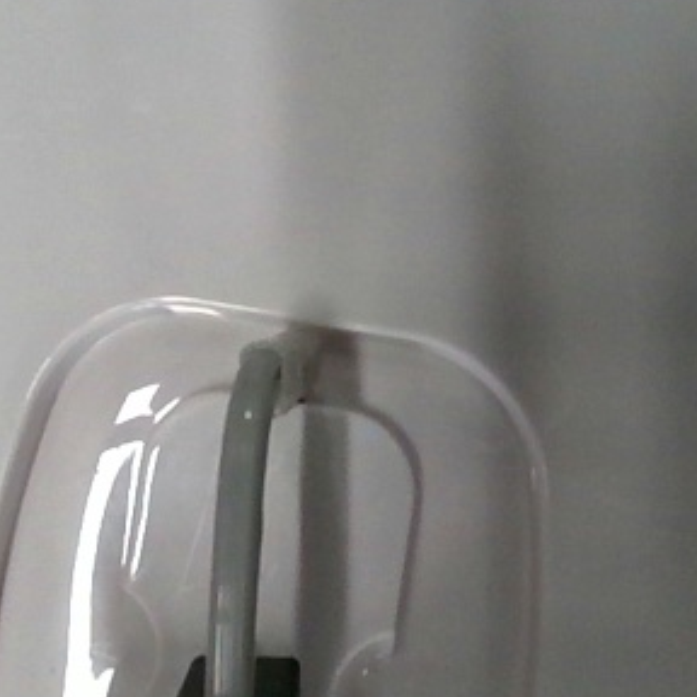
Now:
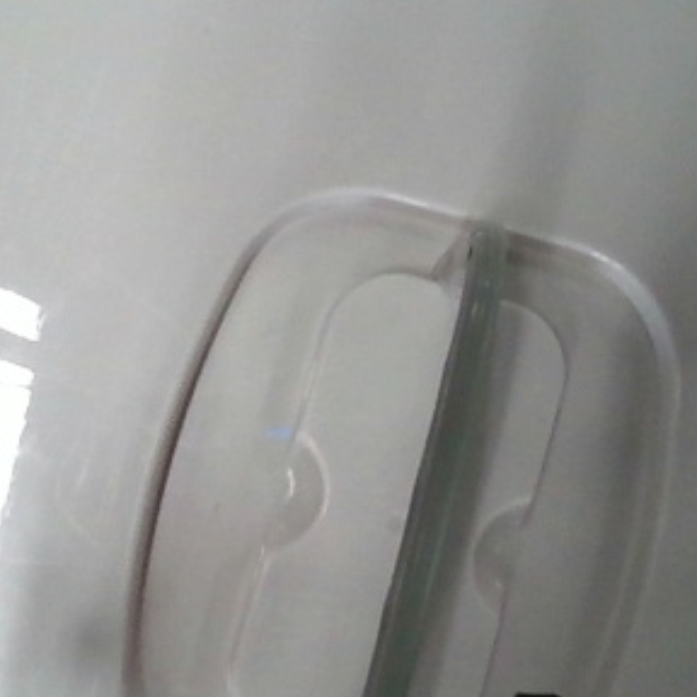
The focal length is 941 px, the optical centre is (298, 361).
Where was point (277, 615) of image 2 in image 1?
out of view
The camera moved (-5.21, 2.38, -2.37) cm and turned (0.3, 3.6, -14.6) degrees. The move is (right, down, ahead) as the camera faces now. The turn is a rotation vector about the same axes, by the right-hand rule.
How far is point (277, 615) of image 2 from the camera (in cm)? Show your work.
Match in image 1: out of view, so can't triangulate
Depth by eye ~ 18.7 cm
